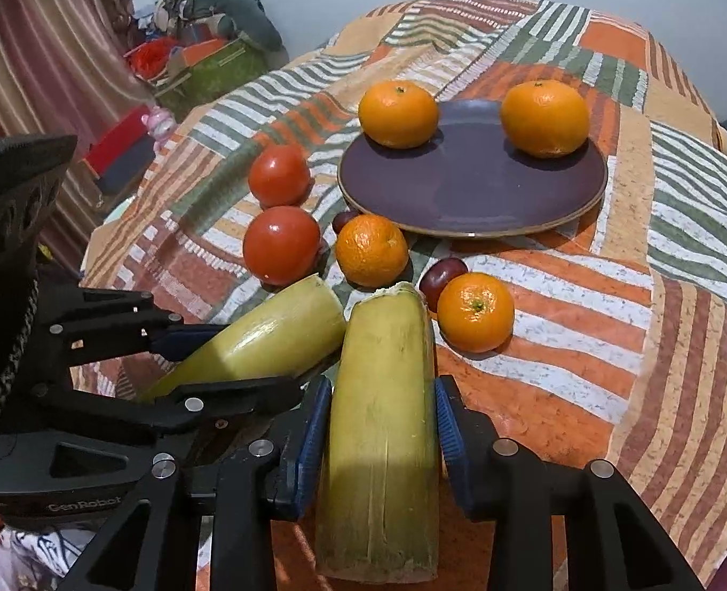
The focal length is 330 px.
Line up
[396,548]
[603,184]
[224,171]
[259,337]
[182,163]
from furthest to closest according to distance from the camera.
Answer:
[182,163] > [224,171] > [603,184] > [259,337] > [396,548]

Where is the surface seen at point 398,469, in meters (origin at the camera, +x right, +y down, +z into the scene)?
(0.009, 0.048, 0.082)

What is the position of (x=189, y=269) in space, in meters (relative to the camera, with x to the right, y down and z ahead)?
(-0.135, -0.021, 0.231)

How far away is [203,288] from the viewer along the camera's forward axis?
211mm

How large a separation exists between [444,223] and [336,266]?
0.214 feet

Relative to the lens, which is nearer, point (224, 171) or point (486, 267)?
point (486, 267)

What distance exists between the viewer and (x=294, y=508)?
0.062m

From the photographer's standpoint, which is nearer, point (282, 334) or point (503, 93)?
point (282, 334)

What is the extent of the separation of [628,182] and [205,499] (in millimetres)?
283

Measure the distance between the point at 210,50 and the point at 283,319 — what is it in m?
1.598

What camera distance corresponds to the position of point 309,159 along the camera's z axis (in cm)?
29.7

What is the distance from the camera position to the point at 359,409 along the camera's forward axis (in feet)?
0.321

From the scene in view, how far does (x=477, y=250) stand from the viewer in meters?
0.168

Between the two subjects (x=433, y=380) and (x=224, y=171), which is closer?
(x=433, y=380)

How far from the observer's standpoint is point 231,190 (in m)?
0.269

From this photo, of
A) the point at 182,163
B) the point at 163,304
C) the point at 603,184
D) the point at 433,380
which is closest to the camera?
the point at 433,380

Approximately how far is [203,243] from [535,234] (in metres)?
0.241

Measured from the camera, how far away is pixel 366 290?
167 mm

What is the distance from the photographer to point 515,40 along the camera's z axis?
1.084ft

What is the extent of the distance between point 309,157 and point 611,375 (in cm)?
30.0

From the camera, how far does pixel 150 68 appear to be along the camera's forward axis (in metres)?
1.063

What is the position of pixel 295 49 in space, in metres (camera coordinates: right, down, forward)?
(-0.352, -1.217, 1.278)

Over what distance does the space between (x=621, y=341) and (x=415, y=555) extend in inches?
4.86
